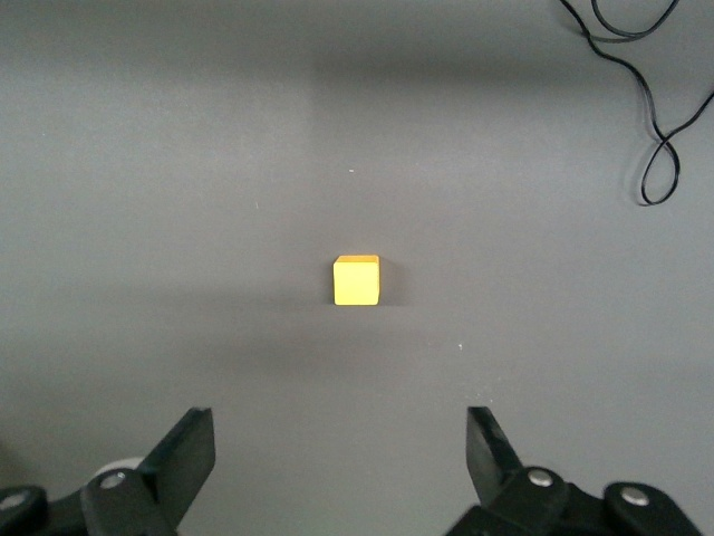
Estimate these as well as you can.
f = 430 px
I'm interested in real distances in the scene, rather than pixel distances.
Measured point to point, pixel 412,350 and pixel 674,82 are 42.6 cm apart.
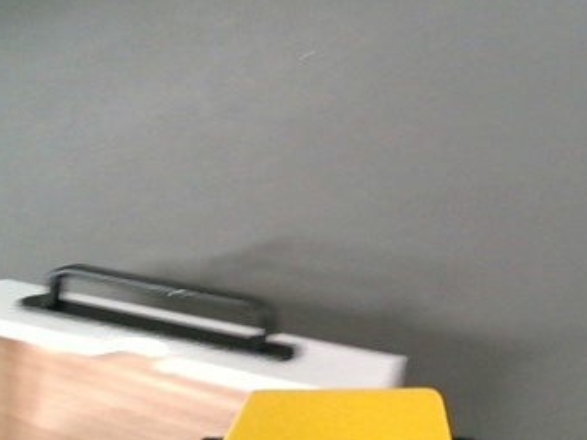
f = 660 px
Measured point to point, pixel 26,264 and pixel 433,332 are 38.1 cm apart.
